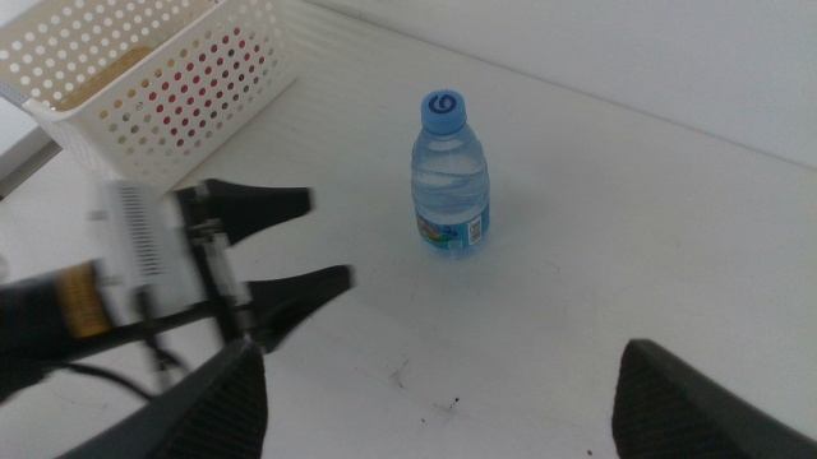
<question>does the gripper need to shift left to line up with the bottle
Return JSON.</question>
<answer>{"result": false}</answer>
